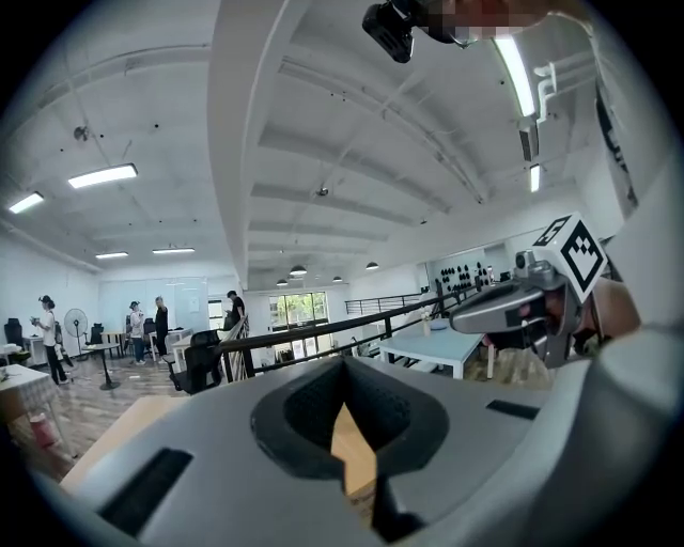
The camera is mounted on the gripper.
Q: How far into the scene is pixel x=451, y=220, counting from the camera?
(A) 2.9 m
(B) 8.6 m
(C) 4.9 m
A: (C)
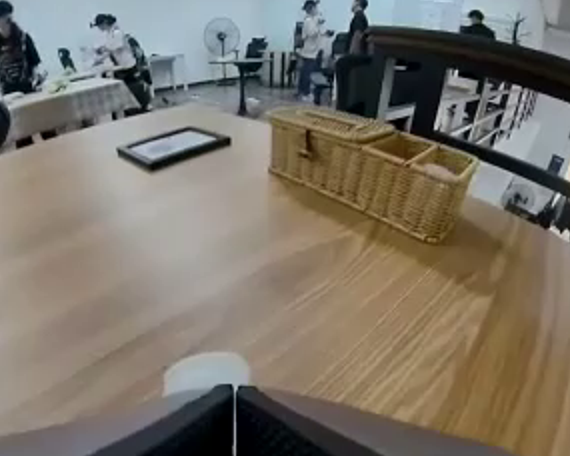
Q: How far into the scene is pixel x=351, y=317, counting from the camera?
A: 0.3 m
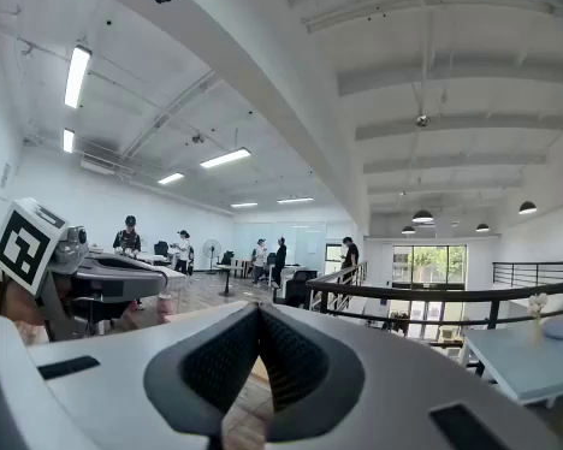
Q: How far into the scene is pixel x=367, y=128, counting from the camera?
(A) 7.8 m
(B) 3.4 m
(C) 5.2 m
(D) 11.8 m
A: (B)
